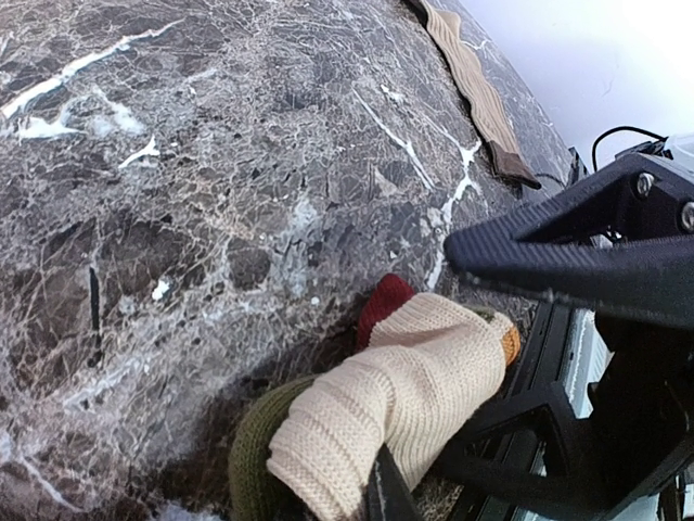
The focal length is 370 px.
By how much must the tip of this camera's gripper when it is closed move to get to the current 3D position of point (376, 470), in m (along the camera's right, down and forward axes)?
(0.006, -0.008, -0.020)

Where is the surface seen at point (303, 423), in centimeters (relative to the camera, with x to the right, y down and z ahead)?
(-0.8, 3.5, 7.5)

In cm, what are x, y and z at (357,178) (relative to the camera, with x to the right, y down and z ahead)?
(0.9, -3.7, 16.3)

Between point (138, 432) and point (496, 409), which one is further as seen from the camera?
point (496, 409)

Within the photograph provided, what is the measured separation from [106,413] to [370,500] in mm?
67

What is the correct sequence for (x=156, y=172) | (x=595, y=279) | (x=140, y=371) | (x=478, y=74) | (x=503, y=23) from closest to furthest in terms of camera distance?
1. (x=595, y=279)
2. (x=140, y=371)
3. (x=156, y=172)
4. (x=478, y=74)
5. (x=503, y=23)

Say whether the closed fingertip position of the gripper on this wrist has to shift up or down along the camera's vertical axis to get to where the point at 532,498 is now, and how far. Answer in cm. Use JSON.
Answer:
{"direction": "down", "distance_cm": 2.5}

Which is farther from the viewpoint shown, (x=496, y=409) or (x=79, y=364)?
(x=496, y=409)

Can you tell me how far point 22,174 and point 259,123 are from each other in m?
0.09

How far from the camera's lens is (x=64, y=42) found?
0.10m

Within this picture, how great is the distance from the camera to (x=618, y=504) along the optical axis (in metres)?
0.08

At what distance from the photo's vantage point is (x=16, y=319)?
0.07 m

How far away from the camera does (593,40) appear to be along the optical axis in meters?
0.46

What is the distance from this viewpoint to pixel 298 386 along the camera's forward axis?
97 mm

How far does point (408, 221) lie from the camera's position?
0.17 m

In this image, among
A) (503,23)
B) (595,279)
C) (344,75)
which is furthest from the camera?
(503,23)

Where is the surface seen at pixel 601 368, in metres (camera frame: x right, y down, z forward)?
(0.241, 0.097, 0.271)

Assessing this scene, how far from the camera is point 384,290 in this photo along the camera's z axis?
0.449 ft

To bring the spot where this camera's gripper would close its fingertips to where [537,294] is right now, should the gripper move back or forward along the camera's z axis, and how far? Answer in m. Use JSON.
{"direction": "back", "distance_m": 0.025}

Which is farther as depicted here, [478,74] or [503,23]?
[503,23]

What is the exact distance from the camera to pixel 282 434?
7.4cm

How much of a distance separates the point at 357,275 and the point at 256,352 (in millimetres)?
52

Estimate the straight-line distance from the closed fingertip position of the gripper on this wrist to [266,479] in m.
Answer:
0.02

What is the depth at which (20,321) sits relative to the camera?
7.0 centimetres

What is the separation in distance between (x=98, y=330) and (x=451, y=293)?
150 mm

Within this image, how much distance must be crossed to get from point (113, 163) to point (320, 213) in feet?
0.26

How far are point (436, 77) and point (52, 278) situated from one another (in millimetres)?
291
